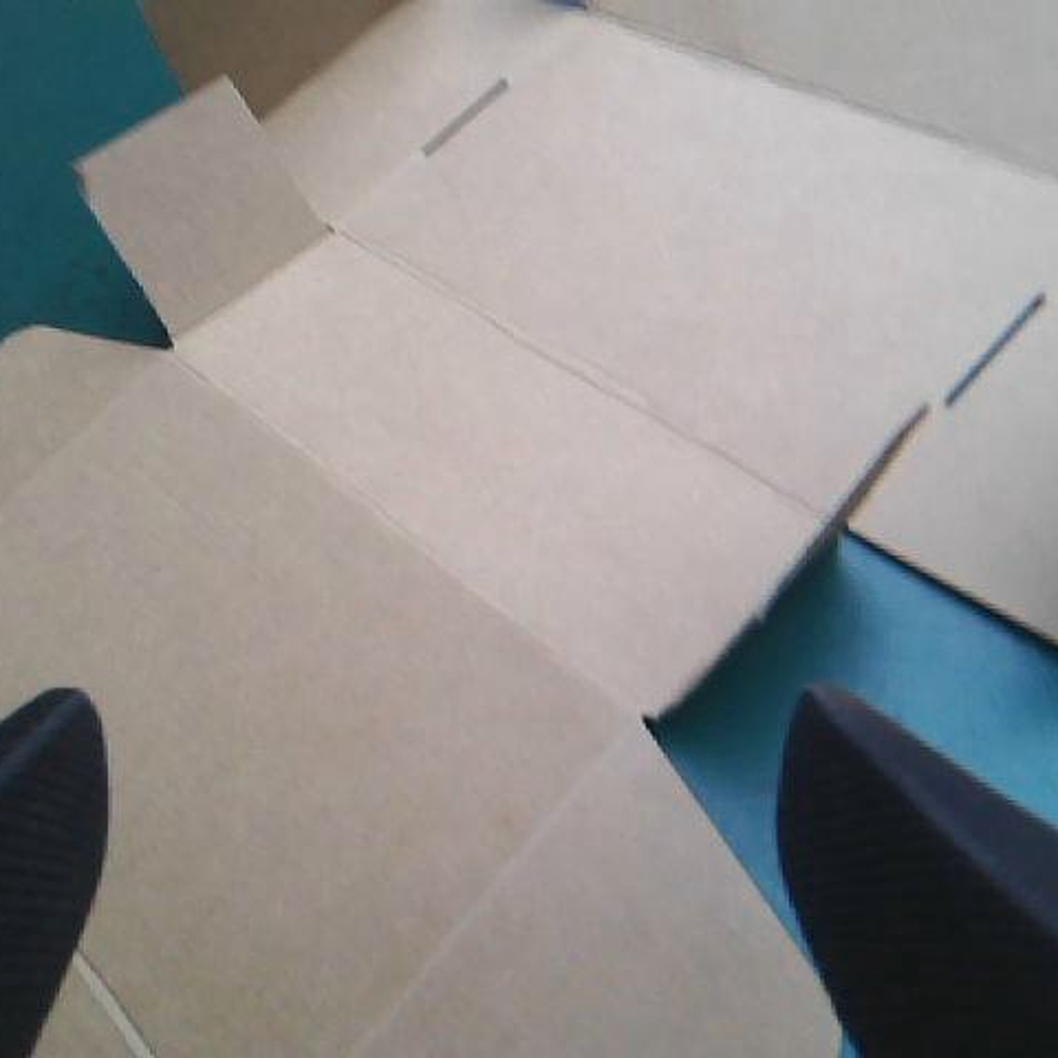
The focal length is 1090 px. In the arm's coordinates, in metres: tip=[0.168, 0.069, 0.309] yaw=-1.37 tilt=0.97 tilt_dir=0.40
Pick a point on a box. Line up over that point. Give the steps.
Box: pixel (492, 508)
Where the gripper would land: (642, 1024)
Gap right in the image ≈ -0.038 m
Gap up in the image ≈ 0.173 m
Image right, in the arm's axes = (cos(yaw), sin(yaw)) = (cos(-1.37), sin(-1.37)) = (0.199, -0.980)
Image up, in the arm's axes = (-sin(yaw), cos(yaw)) = (0.980, 0.199)
Move = gap right * image right + gap up * image up = -0.038 * (0.199, -0.980) + 0.173 * (0.980, 0.199) = (0.162, 0.072) m
Target = tip + move = (0.168, 0.069) + (0.162, 0.072) = (0.330, 0.141) m
Length of the move = sqrt(0.162^2 + 0.072^2) = 0.177 m
Already lined up (within 0.02 m)? 0.177 >= 0.02, so no
